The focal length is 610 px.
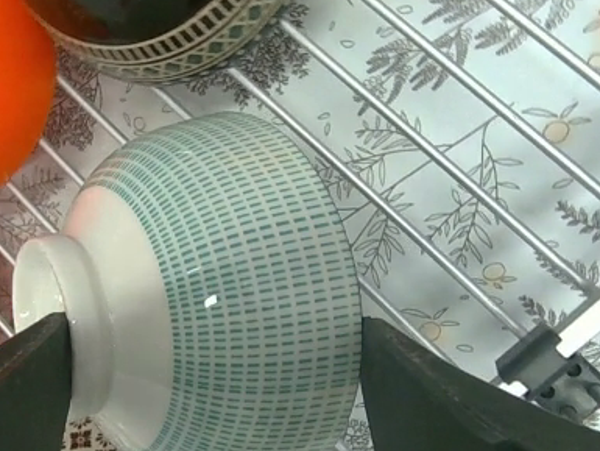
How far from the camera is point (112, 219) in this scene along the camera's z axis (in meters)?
0.142

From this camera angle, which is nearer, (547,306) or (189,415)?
(189,415)

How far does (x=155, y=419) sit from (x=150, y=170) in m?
0.059

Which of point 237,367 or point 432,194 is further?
point 432,194

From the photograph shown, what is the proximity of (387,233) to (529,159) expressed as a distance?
5.8 centimetres

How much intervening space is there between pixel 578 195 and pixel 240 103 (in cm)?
13.6

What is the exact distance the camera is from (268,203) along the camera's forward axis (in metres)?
0.143

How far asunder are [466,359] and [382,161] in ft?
0.278

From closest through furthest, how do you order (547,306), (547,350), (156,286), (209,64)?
(156,286)
(547,350)
(209,64)
(547,306)

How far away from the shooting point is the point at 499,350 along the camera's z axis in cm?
24.5

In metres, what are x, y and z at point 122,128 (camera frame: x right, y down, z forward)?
(-0.081, -0.044, 0.274)

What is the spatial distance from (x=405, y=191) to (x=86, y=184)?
0.135 m

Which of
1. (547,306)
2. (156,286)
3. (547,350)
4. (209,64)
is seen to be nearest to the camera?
(156,286)

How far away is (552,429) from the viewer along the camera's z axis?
0.084m

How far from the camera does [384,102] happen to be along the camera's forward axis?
250mm

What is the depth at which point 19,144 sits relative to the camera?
0.742 ft

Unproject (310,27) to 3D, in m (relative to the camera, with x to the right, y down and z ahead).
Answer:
(0.004, -0.080, 0.255)

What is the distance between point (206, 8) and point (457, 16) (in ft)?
0.352

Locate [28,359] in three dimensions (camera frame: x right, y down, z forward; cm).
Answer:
(-5.1, 2.5, 10.8)

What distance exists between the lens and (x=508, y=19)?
0.241 m

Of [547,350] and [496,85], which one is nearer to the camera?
[547,350]

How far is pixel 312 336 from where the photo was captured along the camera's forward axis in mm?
139

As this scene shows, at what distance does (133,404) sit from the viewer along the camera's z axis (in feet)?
0.449
